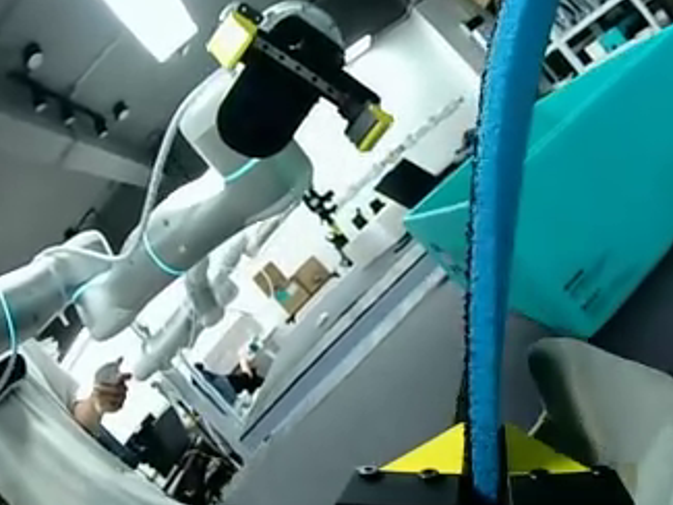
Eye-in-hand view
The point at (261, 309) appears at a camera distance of 4.7 metres.
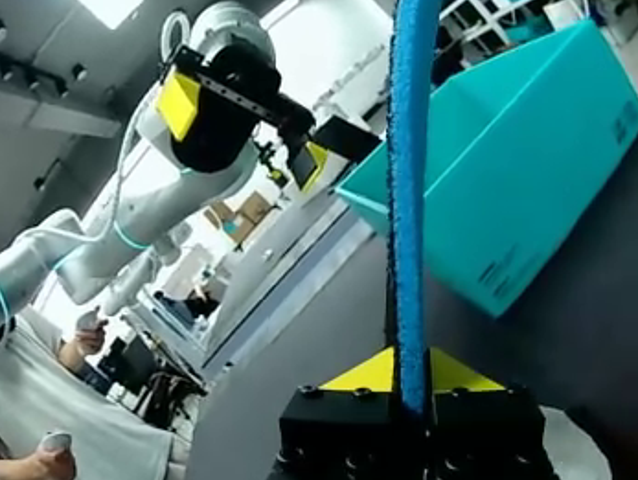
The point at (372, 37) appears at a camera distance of 4.4 metres.
